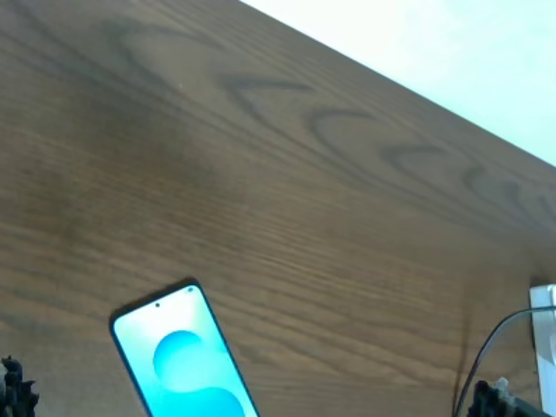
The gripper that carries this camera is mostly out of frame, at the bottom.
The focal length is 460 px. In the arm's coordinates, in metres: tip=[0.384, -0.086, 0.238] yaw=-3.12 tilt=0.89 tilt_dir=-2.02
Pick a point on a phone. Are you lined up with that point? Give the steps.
Phone: at (163, 326)
Going straight down, the gripper lands at: (68, 401)
Offset right in the picture: about 0.057 m
Offset up in the picture: about 0.053 m
Picture right, in the arm's axes = (cos(yaw), sin(yaw)) = (cos(-3.12), sin(-3.12)) = (-1.000, -0.022)
Picture up, in the arm's axes = (-sin(yaw), cos(yaw)) = (0.022, -1.000)
Move = offset right * picture right + offset up * picture up = 0.057 * (-1.000, -0.022) + 0.053 * (0.022, -1.000) = (-0.056, -0.054) m
Goal = tip + move = (0.384, -0.086) + (-0.056, -0.054) = (0.328, -0.140) m
Distance to move = sqrt((-0.056)^2 + (-0.054)^2) = 0.078 m
Lined up (within 0.02 m)? 0.078 >= 0.02, so no
